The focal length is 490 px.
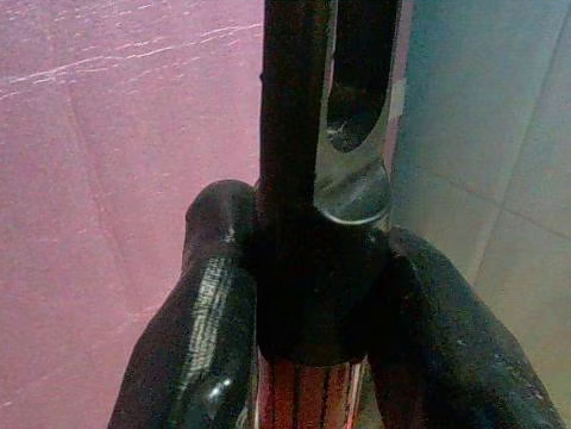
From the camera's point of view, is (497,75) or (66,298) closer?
(66,298)

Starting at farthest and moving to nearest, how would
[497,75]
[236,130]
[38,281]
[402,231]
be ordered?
[497,75]
[236,130]
[38,281]
[402,231]

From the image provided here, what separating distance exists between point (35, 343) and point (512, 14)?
43.0 cm

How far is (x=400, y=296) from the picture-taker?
0.073 m

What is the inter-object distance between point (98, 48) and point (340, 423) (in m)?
0.185

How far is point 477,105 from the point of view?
0.475 meters

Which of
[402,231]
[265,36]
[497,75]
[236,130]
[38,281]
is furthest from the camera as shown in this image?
[497,75]

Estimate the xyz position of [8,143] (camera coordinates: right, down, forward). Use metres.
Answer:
(-0.116, -0.030, 0.201)

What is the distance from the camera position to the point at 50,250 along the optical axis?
0.235 metres

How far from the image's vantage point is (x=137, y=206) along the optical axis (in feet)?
0.852

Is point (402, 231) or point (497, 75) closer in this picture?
point (402, 231)

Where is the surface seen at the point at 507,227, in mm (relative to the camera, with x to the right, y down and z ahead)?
(234, 13, 515)

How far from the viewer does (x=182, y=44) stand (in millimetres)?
239

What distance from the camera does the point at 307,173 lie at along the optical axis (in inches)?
2.58

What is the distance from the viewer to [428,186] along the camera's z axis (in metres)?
0.568

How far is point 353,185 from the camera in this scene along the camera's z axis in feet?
0.232

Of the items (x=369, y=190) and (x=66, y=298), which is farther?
(x=66, y=298)

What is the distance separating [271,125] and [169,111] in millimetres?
198

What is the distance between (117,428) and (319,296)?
0.033 meters

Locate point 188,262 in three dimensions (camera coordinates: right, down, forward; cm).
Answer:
(-1.5, 0.7, 7.5)

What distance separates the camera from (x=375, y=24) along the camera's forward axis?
68 mm

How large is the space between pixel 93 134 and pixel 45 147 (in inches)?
0.87

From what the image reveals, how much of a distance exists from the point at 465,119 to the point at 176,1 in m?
0.352
